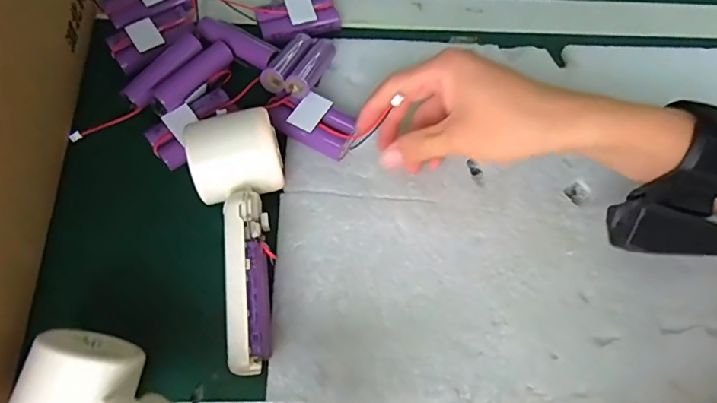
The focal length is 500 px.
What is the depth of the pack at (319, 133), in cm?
35.5
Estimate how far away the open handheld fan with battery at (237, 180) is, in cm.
30.7
